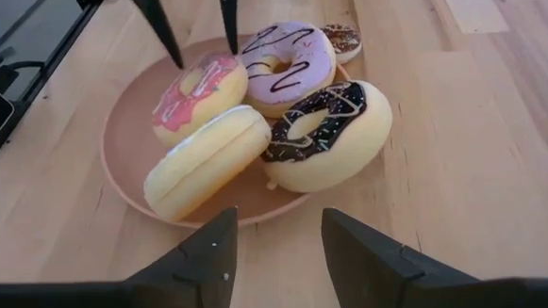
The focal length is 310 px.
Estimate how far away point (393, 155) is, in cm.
22.4
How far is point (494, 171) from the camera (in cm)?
20.7
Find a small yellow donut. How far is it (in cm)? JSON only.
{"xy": [207, 158], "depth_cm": 14.3}
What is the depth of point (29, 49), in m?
0.360
